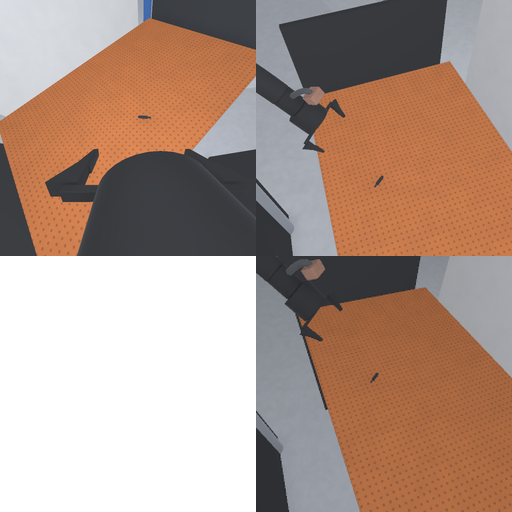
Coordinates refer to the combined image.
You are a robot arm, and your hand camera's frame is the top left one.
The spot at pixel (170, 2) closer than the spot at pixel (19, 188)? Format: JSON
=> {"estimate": false}
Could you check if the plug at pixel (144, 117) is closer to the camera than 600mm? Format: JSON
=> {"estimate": true}
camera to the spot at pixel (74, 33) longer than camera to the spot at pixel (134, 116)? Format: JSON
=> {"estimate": true}
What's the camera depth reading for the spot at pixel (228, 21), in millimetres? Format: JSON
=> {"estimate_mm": 373}
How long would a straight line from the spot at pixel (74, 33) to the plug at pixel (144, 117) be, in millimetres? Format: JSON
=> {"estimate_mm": 520}
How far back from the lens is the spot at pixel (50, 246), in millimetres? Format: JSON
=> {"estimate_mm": 216}
